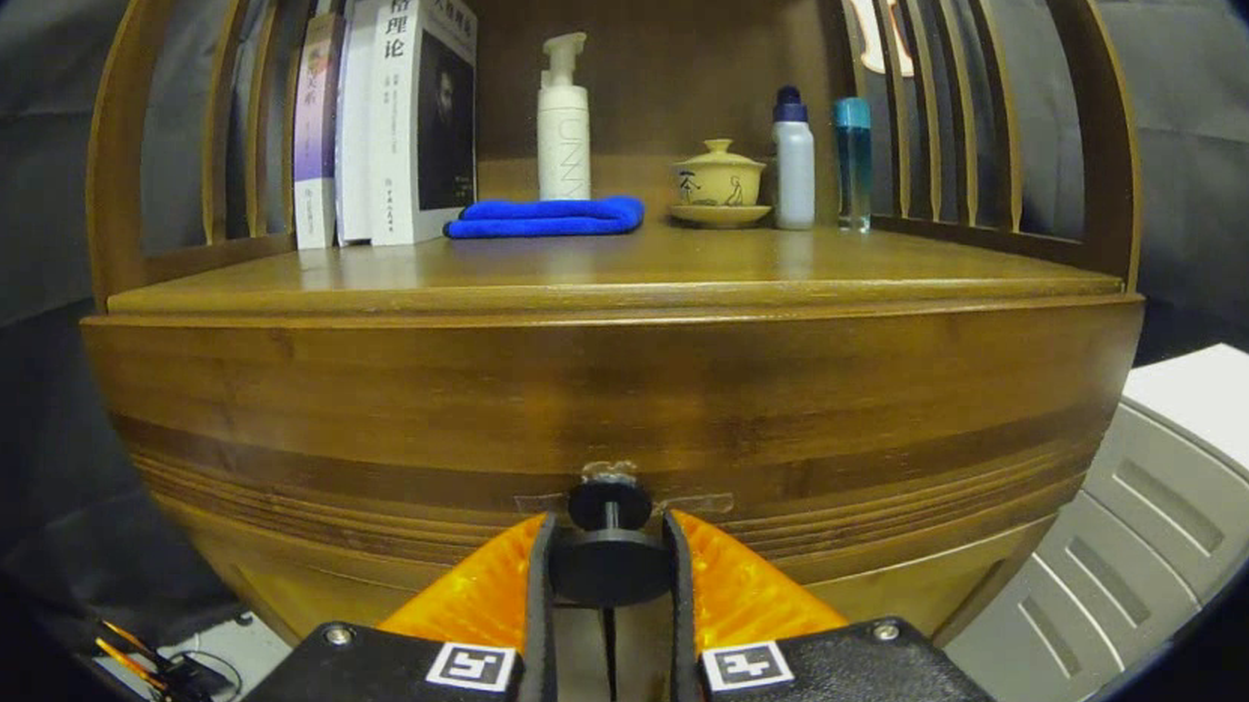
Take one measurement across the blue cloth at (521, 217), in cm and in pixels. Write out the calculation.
True span ≈ 13.9 cm
Opposite edges: (455, 220), (643, 214)
Span in pixels = sqrt((643 - 455)^2 + (220 - 214)^2) = 188 px
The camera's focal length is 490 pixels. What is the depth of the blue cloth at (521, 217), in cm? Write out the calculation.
Depth = focal length * true span / span in pixels = 490 * 13.9 / 188 = 36.2 cm
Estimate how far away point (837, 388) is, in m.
0.143
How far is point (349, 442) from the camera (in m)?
0.151
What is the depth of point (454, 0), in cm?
34.2
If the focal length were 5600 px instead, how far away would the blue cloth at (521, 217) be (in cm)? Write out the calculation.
Depth = focal length * true span / span in pixels = 5600 * 13.9 / 188 = 414.0 cm
